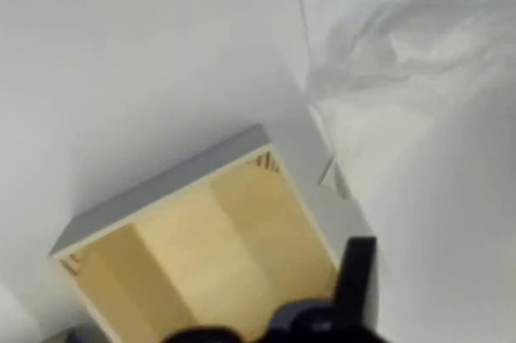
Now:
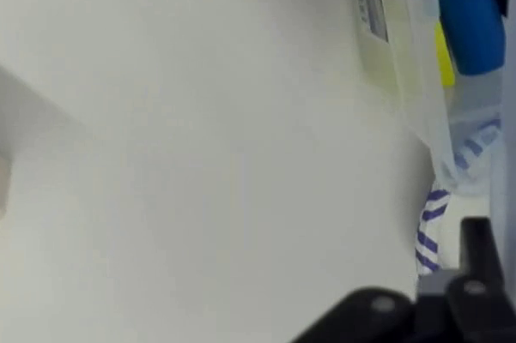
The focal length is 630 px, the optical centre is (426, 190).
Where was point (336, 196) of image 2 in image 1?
out of view
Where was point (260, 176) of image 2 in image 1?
[460, 324]
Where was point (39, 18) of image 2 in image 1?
[398, 212]
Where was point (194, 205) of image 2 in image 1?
[420, 329]
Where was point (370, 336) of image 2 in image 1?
on the gripper
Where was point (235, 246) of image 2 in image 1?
out of view
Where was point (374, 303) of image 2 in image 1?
on the gripper
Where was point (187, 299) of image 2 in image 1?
out of view
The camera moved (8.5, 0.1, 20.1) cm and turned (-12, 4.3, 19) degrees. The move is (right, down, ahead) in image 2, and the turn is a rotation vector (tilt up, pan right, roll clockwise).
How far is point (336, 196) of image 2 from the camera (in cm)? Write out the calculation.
In image 1: out of view, so can't triangulate
Estimated depth: about 32.9 cm
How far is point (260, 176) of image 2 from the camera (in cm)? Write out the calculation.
In image 1: (460, 324)
Lens distortion: small
With the camera's turn undone = (460, 324) rotated by (12, -4.3, -19) degrees = (433, 182)
Parallax in x = 433 - 260 = 173 px
Pixels from centre = 433 - 426 = 7 px
Depth = (focal length * move right - pixels from centre * move ahead) / parallax = (630 * 8.5 - 7 * 20.1) / 173 = (5355 - 140.7) / 173 = 5214.3 / 173 = 30.1 cm
